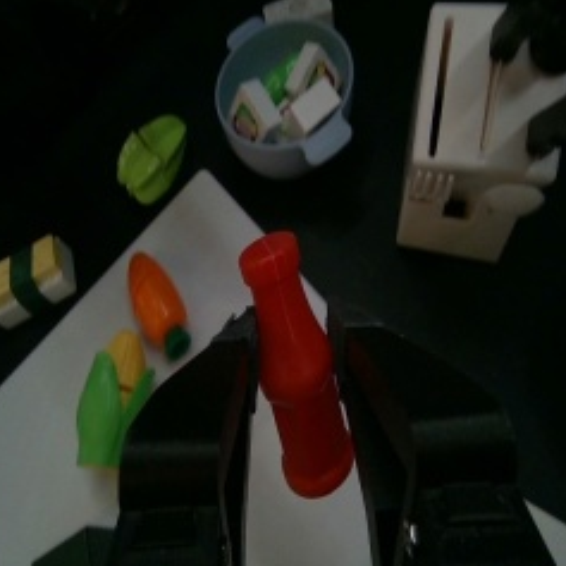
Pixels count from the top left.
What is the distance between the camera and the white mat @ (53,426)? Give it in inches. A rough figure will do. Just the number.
11
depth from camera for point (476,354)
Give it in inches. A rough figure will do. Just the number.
10
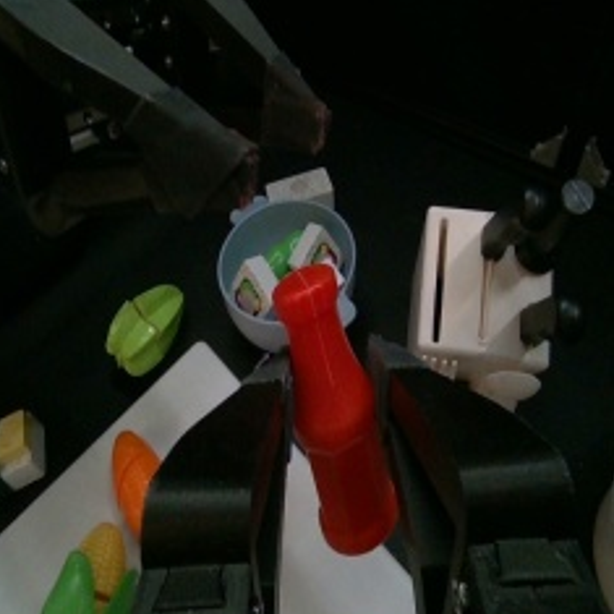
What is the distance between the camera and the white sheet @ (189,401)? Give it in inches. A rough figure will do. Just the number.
14
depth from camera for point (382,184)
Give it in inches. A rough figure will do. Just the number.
19
